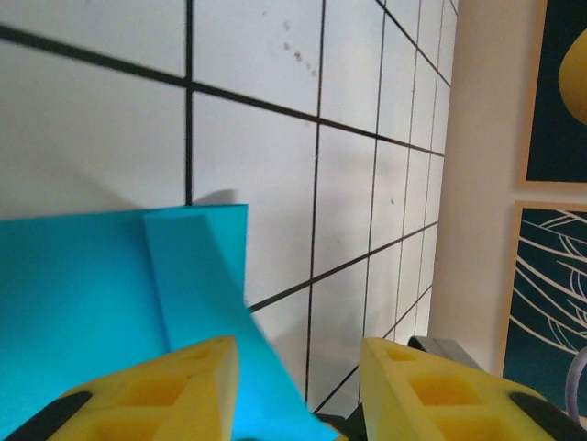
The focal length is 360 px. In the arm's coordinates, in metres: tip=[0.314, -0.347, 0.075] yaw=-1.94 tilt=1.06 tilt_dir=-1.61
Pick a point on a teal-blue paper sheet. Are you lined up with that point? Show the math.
Teal-blue paper sheet: at (106, 291)
Where the gripper would land if lowered vertically: (138, 303)
Offset right in the picture ≈ -0.011 m
Offset up in the picture ≈ 0.009 m
Picture right, in the arm's axes = (cos(yaw), sin(yaw)) = (cos(-1.94), sin(-1.94)) = (-0.361, -0.933)
Picture up, in the arm's axes = (-sin(yaw), cos(yaw)) = (0.933, -0.361)
Move = offset right × picture right + offset up × picture up = -0.011 × (-0.361, -0.933) + 0.009 × (0.933, -0.361) = (0.012, 0.007) m
New position = tip + move = (0.314, -0.347) + (0.012, 0.007) = (0.326, -0.340) m
Length of the move = √(0.012² + 0.007²) = 0.014 m
Lined up (within 0.02 m)? 0.014 < 0.02, so yes
